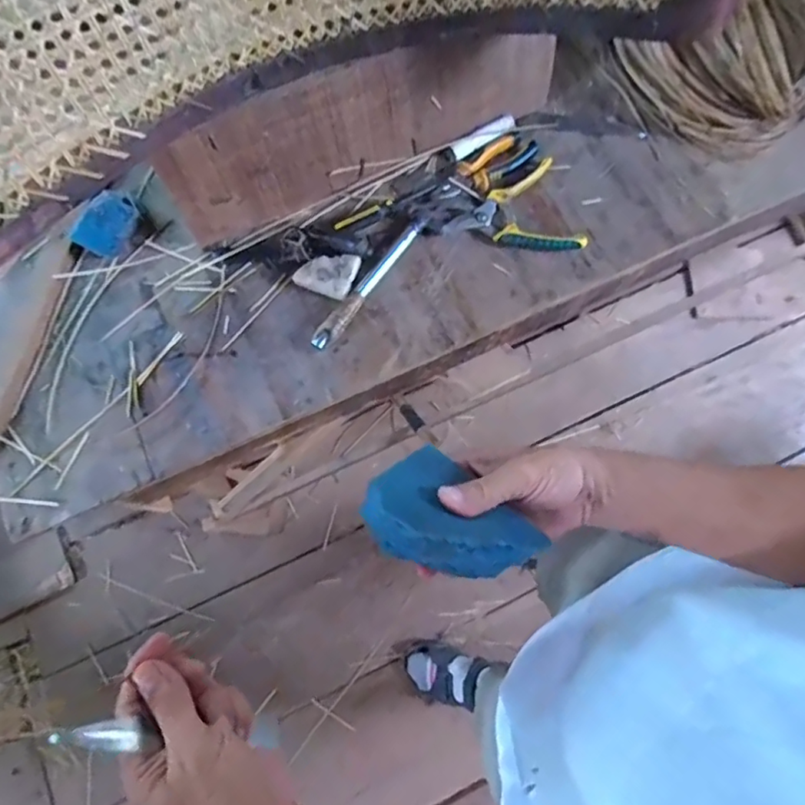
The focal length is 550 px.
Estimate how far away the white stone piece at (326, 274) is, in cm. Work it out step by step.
Edge pixels: (291, 277), (356, 276)
True size ≈ 8.2 cm
Size in pixels = √((356 - 291)² + (277 - 276)²) = 65 px
Distance from the camera = focal length · true size / size in pixels = 550 · 8.2 / 65 = 69.4 cm
